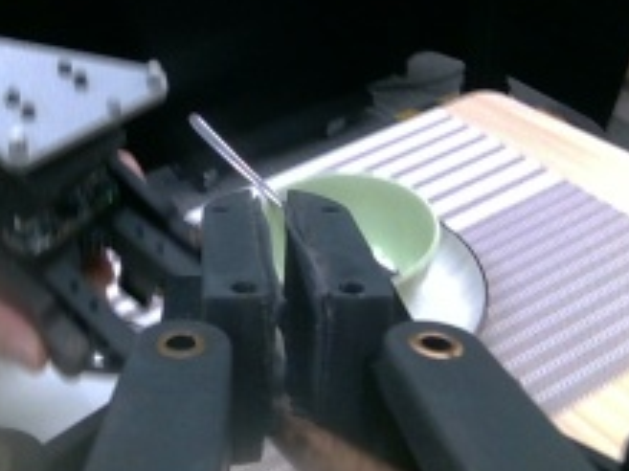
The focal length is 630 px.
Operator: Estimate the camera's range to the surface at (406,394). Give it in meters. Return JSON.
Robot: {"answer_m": 0.068}
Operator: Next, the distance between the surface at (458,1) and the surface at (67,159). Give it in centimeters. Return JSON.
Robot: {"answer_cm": 168.5}
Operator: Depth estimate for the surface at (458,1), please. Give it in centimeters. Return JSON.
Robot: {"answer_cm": 169.5}
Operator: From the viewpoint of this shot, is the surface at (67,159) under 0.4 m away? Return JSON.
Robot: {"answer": true}
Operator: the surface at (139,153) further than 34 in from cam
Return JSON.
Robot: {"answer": true}
